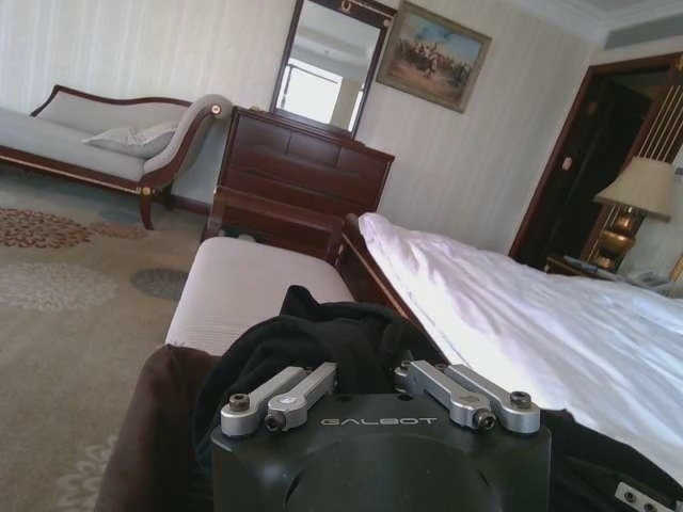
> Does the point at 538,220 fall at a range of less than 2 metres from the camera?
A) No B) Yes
A) No
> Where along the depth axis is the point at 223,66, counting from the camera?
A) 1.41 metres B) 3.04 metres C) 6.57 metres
B) 3.04 metres
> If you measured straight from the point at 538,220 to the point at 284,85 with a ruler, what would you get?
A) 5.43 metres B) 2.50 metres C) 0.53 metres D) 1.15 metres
B) 2.50 metres
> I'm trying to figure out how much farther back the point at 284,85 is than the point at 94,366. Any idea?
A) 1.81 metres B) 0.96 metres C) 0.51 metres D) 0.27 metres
A) 1.81 metres
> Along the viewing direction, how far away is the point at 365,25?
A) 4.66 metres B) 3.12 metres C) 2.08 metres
B) 3.12 metres
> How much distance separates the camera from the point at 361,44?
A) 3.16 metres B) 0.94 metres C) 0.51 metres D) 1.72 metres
A) 3.16 metres
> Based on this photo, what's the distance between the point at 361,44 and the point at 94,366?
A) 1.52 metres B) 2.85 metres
B) 2.85 metres
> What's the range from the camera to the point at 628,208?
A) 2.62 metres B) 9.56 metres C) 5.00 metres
A) 2.62 metres
